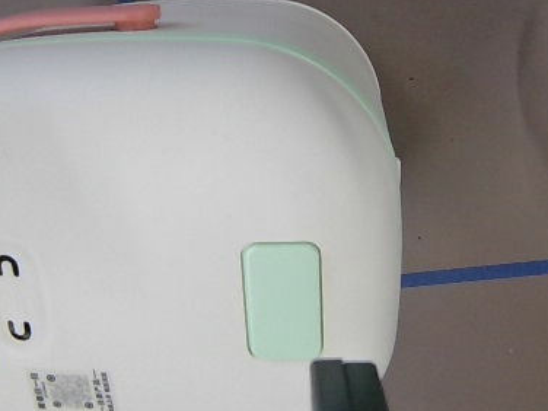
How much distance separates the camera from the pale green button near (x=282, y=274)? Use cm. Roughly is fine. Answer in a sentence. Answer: The pale green button near (x=282, y=274) appears at a camera distance of 22 cm.
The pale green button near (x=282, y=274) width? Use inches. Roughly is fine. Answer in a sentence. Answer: A gripper closing on the pale green button near (x=282, y=274) needs an opening of about 1 in.
